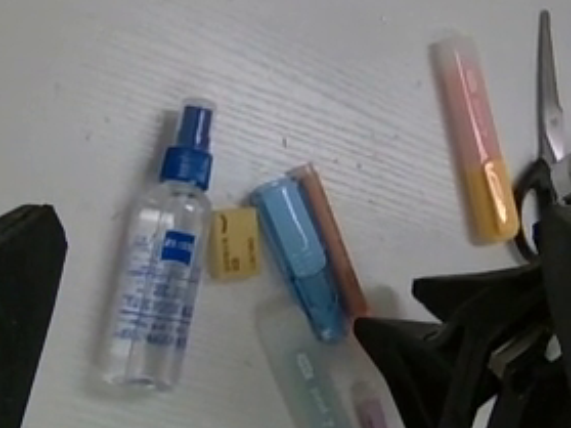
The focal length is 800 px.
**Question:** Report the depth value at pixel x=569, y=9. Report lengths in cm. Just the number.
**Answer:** 48.9

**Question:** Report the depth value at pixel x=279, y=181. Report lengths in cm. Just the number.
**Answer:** 39.3

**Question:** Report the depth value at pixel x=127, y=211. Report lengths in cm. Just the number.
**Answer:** 37.6

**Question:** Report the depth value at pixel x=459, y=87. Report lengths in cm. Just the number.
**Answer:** 44.1

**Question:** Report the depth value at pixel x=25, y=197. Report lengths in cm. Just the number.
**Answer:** 35.9

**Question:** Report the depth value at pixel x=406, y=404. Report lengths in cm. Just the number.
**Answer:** 36.5

